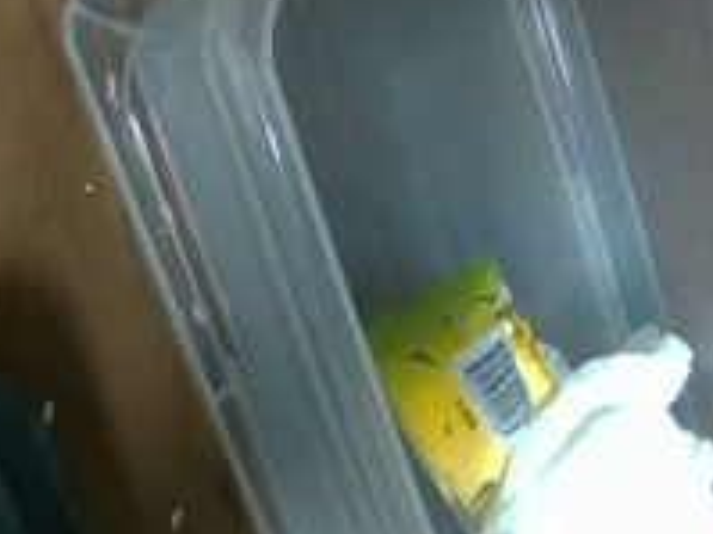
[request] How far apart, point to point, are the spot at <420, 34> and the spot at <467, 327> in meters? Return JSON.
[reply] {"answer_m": 0.083}
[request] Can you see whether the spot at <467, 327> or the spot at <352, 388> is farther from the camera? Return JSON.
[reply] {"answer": "spot at <467, 327>"}
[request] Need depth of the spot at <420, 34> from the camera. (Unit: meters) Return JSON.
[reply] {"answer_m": 0.340}
